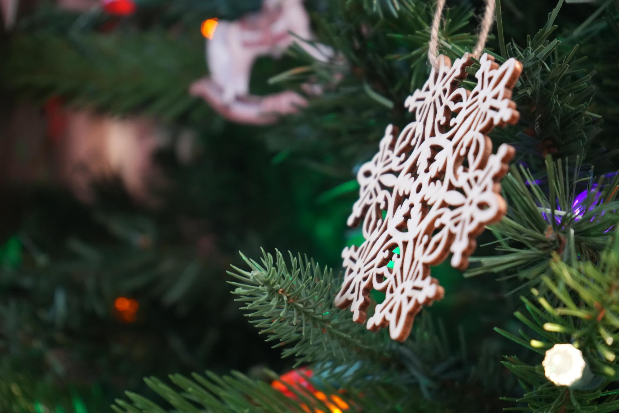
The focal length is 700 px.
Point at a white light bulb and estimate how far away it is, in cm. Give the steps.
Pixel: (564, 364)
Edge pixels: (543, 359), (584, 370)
Size in the image = √((584 - 543)² + (370 - 359)²) = 42 px
True size ≈ 1.1 cm
Distance from the camera = focal length · true size / size in the image = 700 · 1.1 / 42 = 18.3 cm
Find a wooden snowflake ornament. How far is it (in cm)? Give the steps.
Pixel: (429, 192)
Edge pixels: (367, 325), (491, 58)
Size in the image = √((491 - 367)² + (325 - 58)²) = 294 px
True size ≈ 8.8 cm
Distance from the camera = focal length · true size / size in the image = 700 · 8.8 / 294 = 21.0 cm
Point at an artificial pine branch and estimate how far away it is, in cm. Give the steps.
Pixel: (305, 313)
Edge pixels: (234, 267), (383, 366)
Size in the image = √((383 - 234)² + (366 - 267)²) = 179 px
True size ≈ 5.4 cm
Distance from the camera = focal length · true size / size in the image = 700 · 5.4 / 179 = 21.1 cm
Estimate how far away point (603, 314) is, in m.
0.172
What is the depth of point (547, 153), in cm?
22.1
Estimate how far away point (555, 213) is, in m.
0.193
